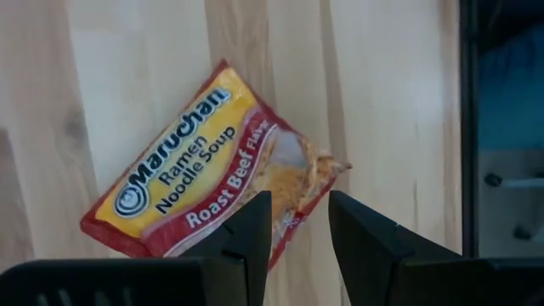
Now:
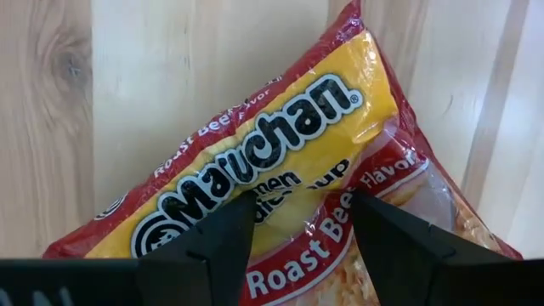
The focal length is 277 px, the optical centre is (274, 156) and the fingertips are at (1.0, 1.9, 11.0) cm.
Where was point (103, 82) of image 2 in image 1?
[93, 134]
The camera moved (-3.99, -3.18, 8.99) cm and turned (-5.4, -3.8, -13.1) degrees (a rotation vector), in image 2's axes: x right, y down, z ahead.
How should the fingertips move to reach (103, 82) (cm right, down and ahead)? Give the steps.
In image 1: (93, 134)
Lens distortion: small, but there's too little parallax to triangulate reliably
Estimated depth ≈ 9.7 cm
Right of the camera = (x - centre x) * depth / focal length = (103 - 274) * 9.7 / 277 = -6.0 cm
Down from the camera = (y - centre y) * depth / focal length = (82 - 156) * 9.7 / 277 = -2.6 cm
Offset = (right, down, depth) - fingertips = (-6.0, -2.6, 9.7) - (1.0, 1.9, 11.0) = (-7.0, -4.5, -1.3) cm
Would the fingertips close on that exact spot? no
